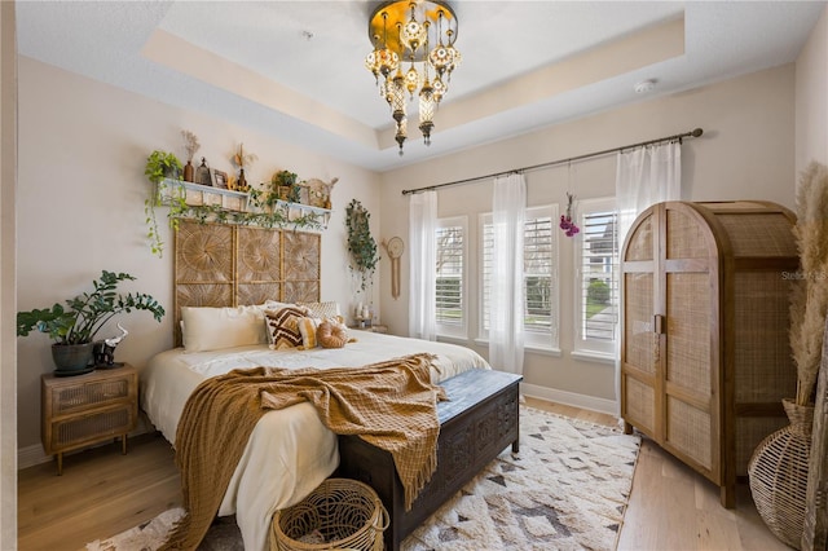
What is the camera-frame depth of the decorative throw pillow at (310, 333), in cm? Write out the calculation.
Edge pixels: (309, 317), (309, 349)
Actual size across the line of sight ≈ 28.0 cm
Size in pixels = 349 - 317 = 32 px
Focal length ≈ 350 px
Distance = focal length · actual size / size in pixels = 350 · 28.0 / 32 = 306.2 cm
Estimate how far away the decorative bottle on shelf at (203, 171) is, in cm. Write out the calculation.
Edge pixels: (202, 157), (205, 185)
Actual size across the line of sight ≈ 26.4 cm
Size in pixels = √((205 - 202)² + (185 - 157)²) = 28 px
Distance = focal length · actual size / size in pixels = 350 · 26.4 / 28 = 330.0 cm
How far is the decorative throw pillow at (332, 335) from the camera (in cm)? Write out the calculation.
Edge pixels: (315, 334), (347, 334)
Actual size across the line of sight ≈ 28.8 cm
Size in pixels = 347 - 315 = 32 px
Distance = focal length · actual size / size in pixels = 350 · 28.8 / 32 = 315.0 cm
